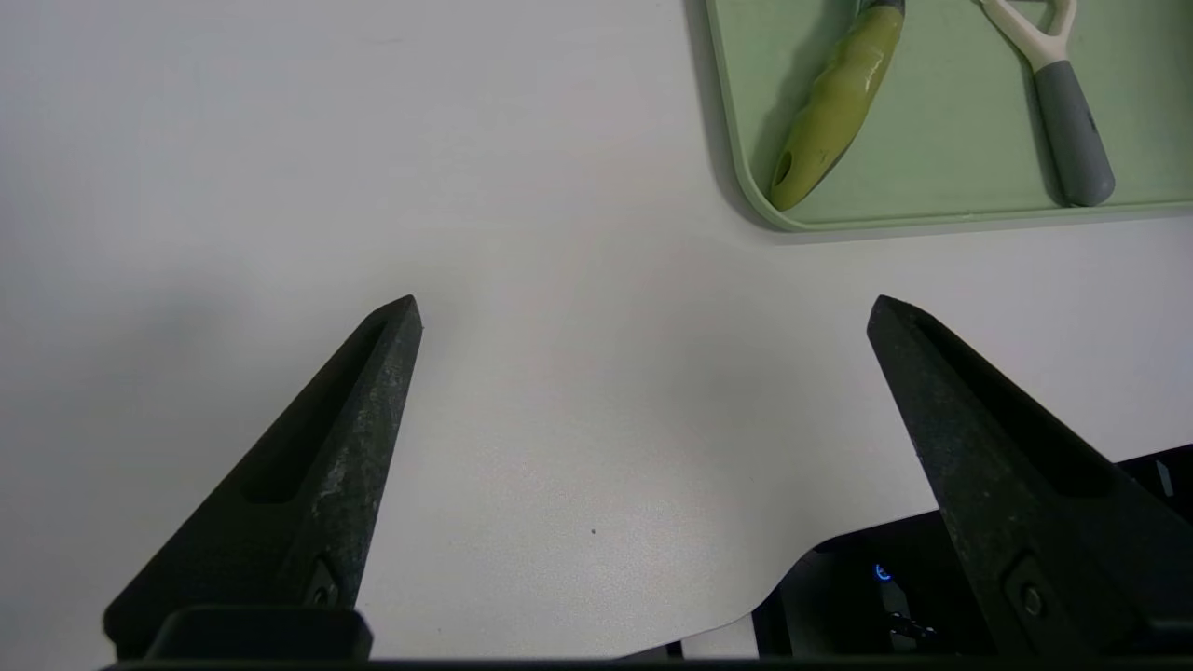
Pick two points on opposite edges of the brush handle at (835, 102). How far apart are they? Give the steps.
Real size ≈ 2.9 cm
Edges: (809, 88), (865, 118)
Apparent size = √((865 − 809)² + (118 − 88)²) = 64 px
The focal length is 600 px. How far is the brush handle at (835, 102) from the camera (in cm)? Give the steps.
Distance from the camera = focal length × real size / apparent size = 600 × 2.9 / 64 = 27.2 cm
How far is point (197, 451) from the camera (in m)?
0.209
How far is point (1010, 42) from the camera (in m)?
0.354
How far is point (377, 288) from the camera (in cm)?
23.3
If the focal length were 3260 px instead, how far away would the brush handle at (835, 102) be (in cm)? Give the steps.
Distance from the camera = focal length × real size / apparent size = 3260 × 2.9 / 64 = 147.7 cm
